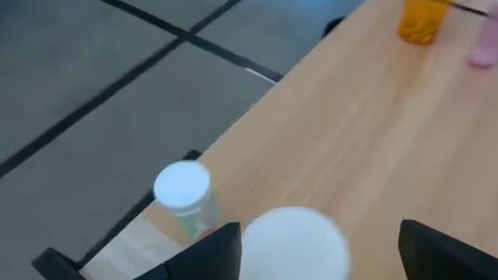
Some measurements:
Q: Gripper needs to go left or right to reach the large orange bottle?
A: Right
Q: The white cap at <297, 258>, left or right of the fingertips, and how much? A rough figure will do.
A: Left 7 millimetres
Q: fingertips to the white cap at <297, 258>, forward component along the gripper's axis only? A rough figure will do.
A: 12 millimetres
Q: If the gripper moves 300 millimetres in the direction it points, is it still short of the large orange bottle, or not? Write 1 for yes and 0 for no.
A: 0
